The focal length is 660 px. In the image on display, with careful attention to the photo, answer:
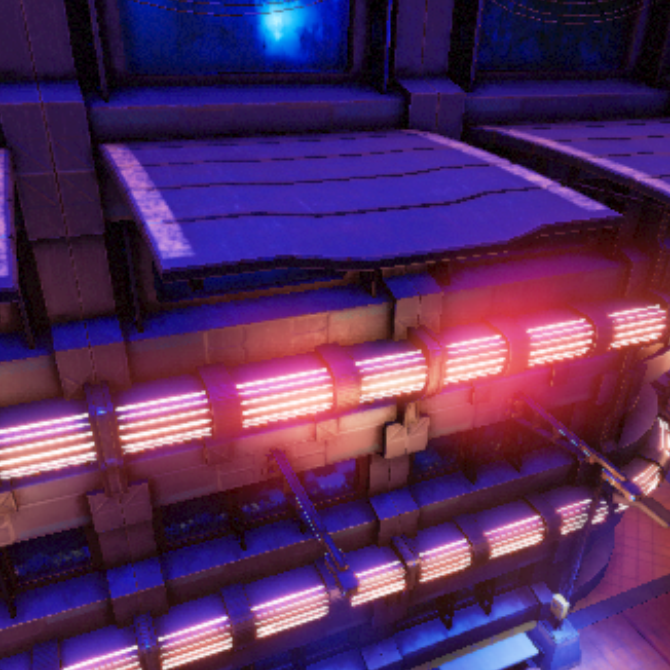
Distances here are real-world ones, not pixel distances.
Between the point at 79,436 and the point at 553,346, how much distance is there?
303 inches

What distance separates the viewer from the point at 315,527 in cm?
930

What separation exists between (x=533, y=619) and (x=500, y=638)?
3.76 feet

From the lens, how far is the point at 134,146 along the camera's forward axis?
7.53 meters

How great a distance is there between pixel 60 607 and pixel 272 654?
4.62 meters

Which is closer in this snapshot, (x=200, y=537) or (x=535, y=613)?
(x=200, y=537)

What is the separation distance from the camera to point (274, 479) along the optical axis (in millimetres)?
11046

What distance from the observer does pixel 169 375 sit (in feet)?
31.6

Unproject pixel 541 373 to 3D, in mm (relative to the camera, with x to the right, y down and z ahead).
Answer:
(4071, 790, 12723)

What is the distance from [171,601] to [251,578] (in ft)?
4.84

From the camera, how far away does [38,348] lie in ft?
29.2

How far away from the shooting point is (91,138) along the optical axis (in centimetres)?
798

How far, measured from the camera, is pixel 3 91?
299 inches

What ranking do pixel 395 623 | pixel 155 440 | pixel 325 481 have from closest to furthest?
pixel 155 440 → pixel 325 481 → pixel 395 623

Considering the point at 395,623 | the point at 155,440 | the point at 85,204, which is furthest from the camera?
the point at 395,623

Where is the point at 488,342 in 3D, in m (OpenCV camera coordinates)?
(2.57, 0.16, 10.88)

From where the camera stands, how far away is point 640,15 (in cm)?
1077

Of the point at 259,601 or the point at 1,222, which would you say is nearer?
the point at 1,222

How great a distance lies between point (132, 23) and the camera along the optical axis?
8.29m

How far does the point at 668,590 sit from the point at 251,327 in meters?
15.2

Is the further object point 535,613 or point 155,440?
point 535,613

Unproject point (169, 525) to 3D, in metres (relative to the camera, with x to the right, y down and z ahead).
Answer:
(-2.95, 3.46, 11.70)

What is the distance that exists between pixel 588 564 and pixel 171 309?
46.4 feet
